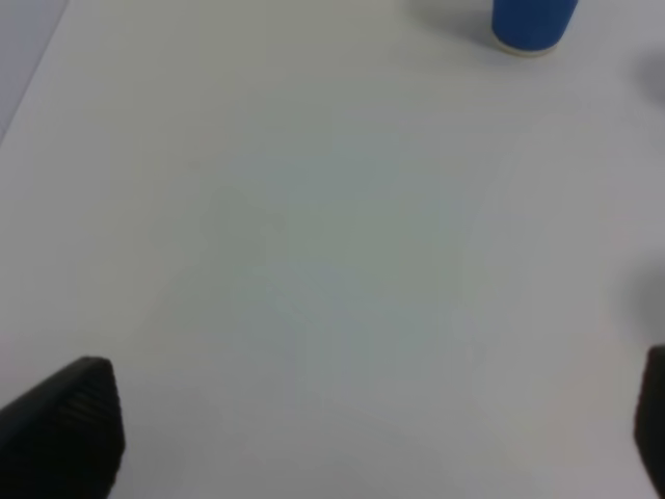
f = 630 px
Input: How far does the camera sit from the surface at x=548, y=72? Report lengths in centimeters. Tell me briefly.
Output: Looks like 45.7cm.
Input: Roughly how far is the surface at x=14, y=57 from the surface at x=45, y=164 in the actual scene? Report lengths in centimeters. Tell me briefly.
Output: roughly 9.6cm
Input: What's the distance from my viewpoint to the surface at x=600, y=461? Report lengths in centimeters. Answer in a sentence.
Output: The camera is 29.7cm from the surface at x=600, y=461.
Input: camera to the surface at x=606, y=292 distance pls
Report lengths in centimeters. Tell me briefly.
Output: Depth: 35.4cm.
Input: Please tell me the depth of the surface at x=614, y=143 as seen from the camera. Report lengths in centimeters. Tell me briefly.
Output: 41.7cm from the camera.
